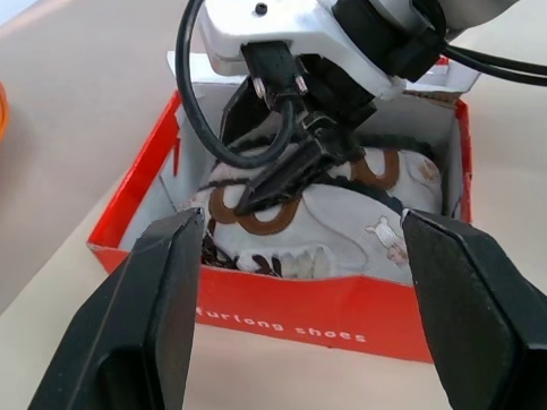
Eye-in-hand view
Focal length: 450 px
Taking depth into account, what's the distance between the surface at (287,165) and the white shoes near (342,227)? Estimated: 45mm.
Taking depth into account, what's the distance between the surface at (342,117) and the surface at (341,338)? Estimated: 125mm.
Taking depth into account, what's the distance between the surface at (426,20) and the surface at (452,287)? Estimated: 160mm.
Taking depth into account, what's the distance between the surface at (280,100) and the surface at (419,300)? Estimated: 113mm.
What's the depth to the white shoes near (342,227)? About 241mm from the camera.
What's the depth of the surface at (419,300) in this frame? 95mm, roughly.
